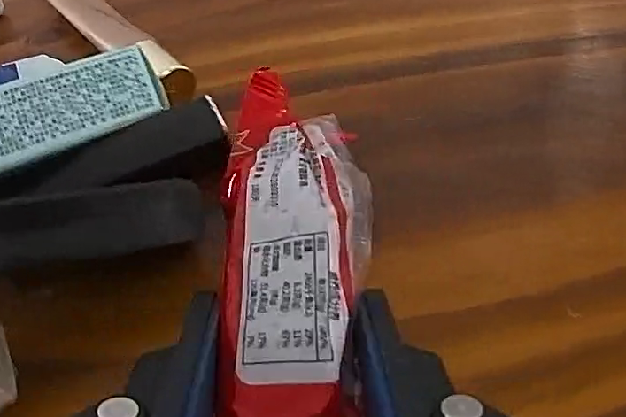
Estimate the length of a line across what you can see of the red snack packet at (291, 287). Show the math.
True size ~ 2.8 cm
Edge pixels: (222, 289), (355, 286)
Apparent size = sqrt((355 - 222)**2 + (289 - 286)**2) = 133 px
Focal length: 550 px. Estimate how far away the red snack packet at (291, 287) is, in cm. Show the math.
Distance = focal length * true size / apparent size = 550 * 2.8 / 133 = 11.6 cm
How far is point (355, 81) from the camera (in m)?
0.191
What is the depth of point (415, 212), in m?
0.152
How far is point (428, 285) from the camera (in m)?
0.137
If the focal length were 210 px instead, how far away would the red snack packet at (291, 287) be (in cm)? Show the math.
Distance = focal length * true size / apparent size = 210 * 2.8 / 133 = 4.4 cm
